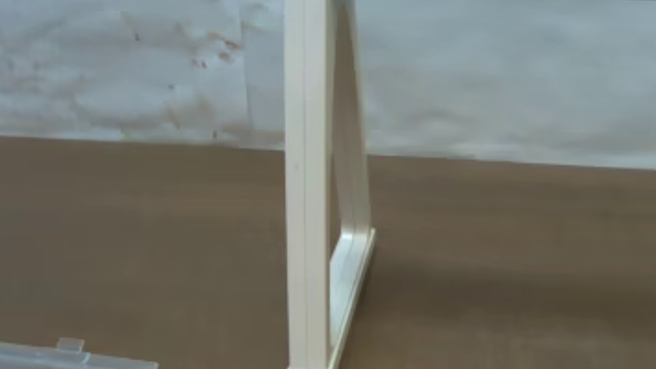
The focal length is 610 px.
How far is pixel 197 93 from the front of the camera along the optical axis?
2.157ft

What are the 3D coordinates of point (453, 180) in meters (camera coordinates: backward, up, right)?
(-0.571, 0.003, 0.120)

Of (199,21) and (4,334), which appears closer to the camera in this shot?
(4,334)

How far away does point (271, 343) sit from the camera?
380mm

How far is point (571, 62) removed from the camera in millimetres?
559

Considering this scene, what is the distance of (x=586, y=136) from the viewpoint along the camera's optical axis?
58.1 cm

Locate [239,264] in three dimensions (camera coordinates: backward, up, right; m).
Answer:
(-0.466, -0.061, -0.064)

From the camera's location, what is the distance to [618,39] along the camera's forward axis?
54.2cm

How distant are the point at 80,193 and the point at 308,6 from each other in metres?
0.376

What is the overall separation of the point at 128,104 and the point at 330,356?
1.432ft

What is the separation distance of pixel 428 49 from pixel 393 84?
0.049m

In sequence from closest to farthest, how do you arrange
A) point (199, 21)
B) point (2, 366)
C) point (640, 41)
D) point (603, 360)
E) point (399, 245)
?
point (603, 360)
point (2, 366)
point (399, 245)
point (640, 41)
point (199, 21)

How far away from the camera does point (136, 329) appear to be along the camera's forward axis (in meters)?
0.404

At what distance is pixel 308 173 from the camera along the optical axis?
0.311 metres

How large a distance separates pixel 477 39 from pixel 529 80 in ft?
0.209

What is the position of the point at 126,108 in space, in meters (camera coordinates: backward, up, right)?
(-0.682, 0.078, -0.208)

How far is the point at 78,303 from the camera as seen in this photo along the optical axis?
17.07 inches

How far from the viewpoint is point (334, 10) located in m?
0.305

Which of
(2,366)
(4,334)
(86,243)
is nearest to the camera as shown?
(2,366)

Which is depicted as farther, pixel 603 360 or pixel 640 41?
pixel 640 41

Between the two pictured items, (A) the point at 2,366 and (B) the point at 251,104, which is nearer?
(A) the point at 2,366

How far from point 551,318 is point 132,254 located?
31.5 cm

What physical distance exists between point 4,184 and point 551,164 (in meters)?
0.526
